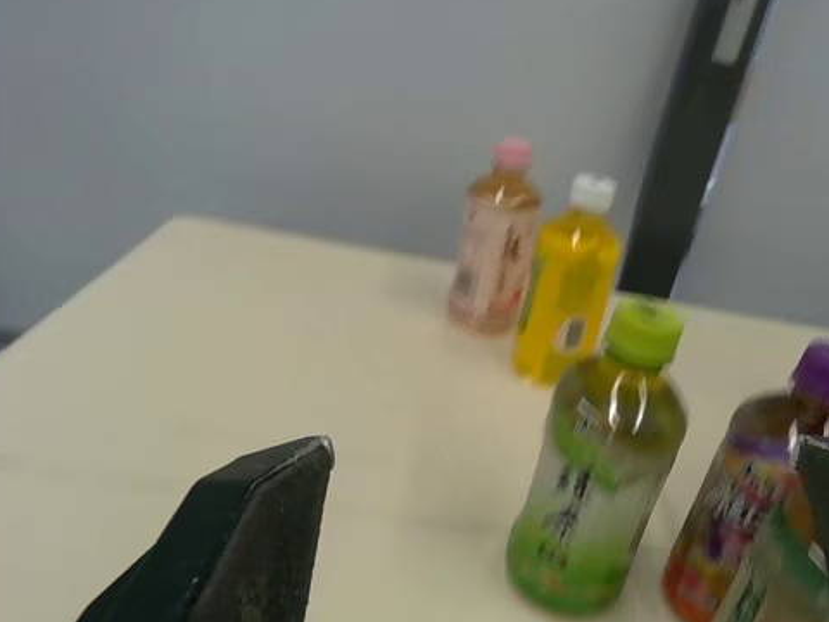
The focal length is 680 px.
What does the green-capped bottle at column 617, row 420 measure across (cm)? 5.5 cm.
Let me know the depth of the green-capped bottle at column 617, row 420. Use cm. 27.9 cm.
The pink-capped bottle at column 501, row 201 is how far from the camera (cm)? 51.7 cm.
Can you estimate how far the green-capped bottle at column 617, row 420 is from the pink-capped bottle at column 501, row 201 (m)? 0.289 m.
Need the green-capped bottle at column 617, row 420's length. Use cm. 15.3 cm.
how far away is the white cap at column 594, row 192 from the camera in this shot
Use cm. 45.5 cm.
